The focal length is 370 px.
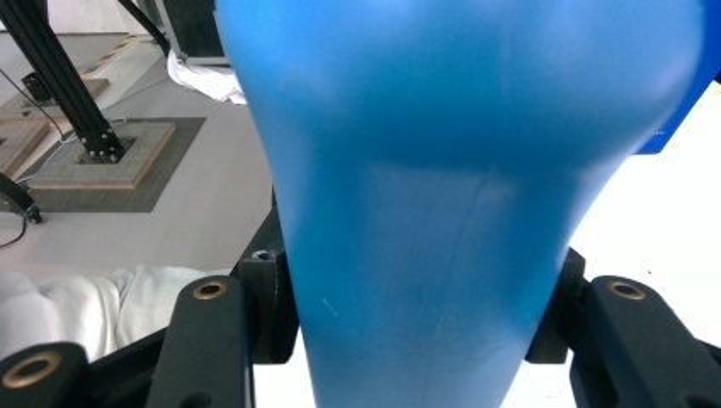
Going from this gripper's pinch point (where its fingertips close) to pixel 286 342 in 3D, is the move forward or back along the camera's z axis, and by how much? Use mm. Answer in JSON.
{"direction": "back", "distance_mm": 32}

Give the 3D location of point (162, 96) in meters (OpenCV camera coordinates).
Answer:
(-1.026, -0.559, 1.911)

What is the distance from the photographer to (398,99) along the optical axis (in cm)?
3.7

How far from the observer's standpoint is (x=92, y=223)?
1268 mm

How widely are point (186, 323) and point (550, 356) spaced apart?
0.076 meters

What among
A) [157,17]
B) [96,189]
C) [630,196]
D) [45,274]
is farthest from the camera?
[157,17]

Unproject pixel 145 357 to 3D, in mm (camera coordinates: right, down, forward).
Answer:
(-39, 28, 66)

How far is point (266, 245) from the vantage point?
8.4 cm

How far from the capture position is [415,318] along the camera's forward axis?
60 millimetres

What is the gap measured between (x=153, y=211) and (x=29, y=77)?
1.208 m

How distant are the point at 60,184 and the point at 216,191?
24.11 inches

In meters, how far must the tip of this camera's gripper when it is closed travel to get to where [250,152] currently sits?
1.515

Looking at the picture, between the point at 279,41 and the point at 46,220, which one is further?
the point at 46,220

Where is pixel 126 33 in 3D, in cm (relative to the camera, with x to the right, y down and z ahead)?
(-165.1, -120.8, 259.6)

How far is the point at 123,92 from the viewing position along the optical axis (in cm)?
195.0

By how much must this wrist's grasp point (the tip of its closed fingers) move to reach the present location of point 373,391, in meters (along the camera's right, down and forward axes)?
(-0.006, 0.033, -0.035)

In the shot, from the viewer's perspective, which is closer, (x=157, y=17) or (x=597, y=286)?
(x=597, y=286)

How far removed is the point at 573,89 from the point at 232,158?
157.8 cm

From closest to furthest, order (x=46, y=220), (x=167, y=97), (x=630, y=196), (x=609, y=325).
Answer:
(x=609, y=325)
(x=630, y=196)
(x=46, y=220)
(x=167, y=97)

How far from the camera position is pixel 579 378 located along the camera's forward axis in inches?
2.79

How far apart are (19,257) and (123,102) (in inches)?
38.77

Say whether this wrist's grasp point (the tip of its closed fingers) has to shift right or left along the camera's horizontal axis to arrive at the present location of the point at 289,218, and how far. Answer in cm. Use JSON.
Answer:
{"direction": "left", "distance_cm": 2.0}

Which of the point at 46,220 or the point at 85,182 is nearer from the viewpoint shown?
the point at 46,220

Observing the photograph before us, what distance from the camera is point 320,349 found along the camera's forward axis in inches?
2.96

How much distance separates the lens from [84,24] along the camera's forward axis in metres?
2.560

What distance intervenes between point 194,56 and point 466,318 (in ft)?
7.704

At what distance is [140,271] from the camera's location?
1.534 ft
